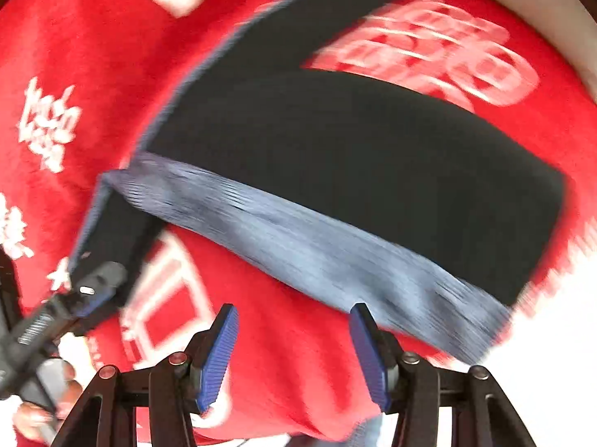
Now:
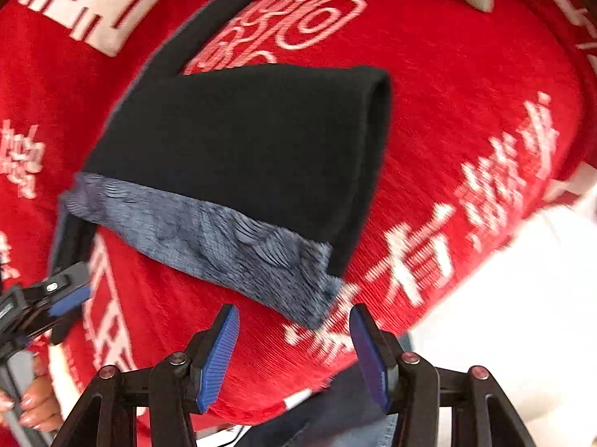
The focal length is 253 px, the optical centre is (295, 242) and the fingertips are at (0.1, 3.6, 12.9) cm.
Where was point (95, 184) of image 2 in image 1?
[191, 179]
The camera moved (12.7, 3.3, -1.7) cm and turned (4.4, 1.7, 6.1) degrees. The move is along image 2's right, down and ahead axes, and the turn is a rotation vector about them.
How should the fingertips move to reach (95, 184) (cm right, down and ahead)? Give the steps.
Same point in image 1: (191, 179)
Lens distortion: too large to triangulate
Depth: about 18.5 cm
Right of the camera: about -19.6 cm
Down from the camera: about -5.7 cm
From the fingertips = (right, down, depth) - fingertips = (-19.6, -5.7, 18.5) - (0.1, 3.6, 12.9) = (-19.7, -9.3, 5.6) cm
Would the fingertips close on that exact spot? no
